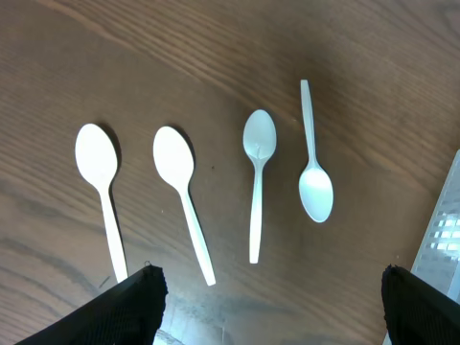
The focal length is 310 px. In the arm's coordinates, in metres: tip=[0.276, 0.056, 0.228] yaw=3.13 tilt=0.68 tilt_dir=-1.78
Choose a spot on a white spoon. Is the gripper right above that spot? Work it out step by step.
White spoon: pixel (173, 158)
Spot straight below the gripper: (234, 250)
Offset right in the picture ~ -0.066 m
Offset up in the picture ~ 0.094 m
Picture right, in the arm's axes = (cos(yaw), sin(yaw)) = (cos(3.13), sin(3.13)) = (-1.000, 0.012)
Picture up, in the arm's axes = (-sin(yaw), cos(yaw)) = (-0.012, -1.000)
Move = offset right * picture right + offset up * picture up = -0.066 * (-1.000, 0.012) + 0.094 * (-0.012, -1.000) = (0.065, -0.095) m
New position = tip + move = (0.276, 0.056) + (0.065, -0.095) = (0.341, -0.039) m
Length of the move = sqrt(0.065**2 + (-0.095)**2) = 0.115 m
Lined up (within 0.02 m)? 0.115 >= 0.02, so no
